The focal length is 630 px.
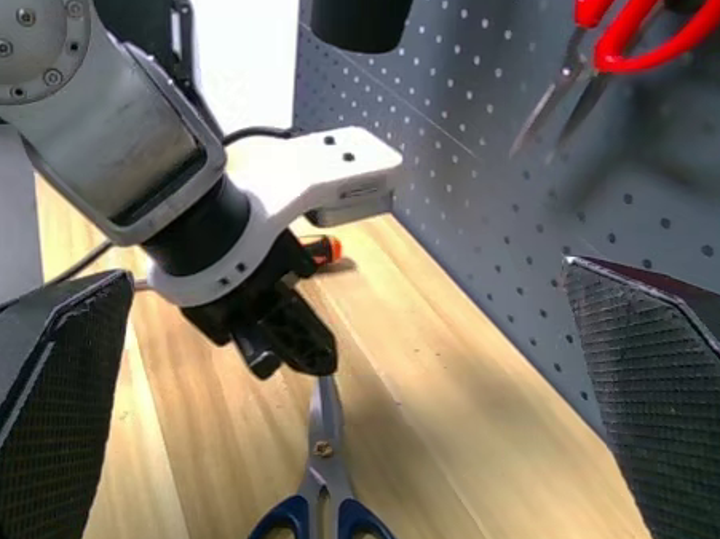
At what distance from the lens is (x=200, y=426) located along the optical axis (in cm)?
35.2

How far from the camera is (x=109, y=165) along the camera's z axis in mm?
218

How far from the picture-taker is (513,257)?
43.6cm

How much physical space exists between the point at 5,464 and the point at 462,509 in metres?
0.307

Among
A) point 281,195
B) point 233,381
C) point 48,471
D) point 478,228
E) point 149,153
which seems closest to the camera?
point 48,471

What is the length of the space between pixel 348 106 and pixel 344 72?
34 millimetres

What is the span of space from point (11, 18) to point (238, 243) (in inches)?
4.68

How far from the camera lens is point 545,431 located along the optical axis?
38.6 cm

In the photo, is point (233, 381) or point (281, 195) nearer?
point (281, 195)

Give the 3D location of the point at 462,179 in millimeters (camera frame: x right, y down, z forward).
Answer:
(74, -67, 472)

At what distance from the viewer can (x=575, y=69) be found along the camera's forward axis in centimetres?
34.4

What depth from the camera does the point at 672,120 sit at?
303mm

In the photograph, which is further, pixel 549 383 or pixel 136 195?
pixel 549 383

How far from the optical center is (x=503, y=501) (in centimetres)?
34.2

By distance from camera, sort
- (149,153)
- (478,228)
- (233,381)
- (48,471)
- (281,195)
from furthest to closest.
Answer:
(478,228)
(233,381)
(281,195)
(149,153)
(48,471)

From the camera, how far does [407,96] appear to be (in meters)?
0.515

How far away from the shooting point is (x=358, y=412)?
0.378 m

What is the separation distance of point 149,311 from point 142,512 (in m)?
0.158

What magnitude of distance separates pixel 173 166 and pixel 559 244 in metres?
0.250

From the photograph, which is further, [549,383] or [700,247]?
[549,383]

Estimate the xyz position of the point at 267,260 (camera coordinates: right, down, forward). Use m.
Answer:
(-0.042, -0.004, 0.280)

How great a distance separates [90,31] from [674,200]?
268 mm

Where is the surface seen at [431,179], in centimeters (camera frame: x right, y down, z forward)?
(5.6, -7.3, 50.9)
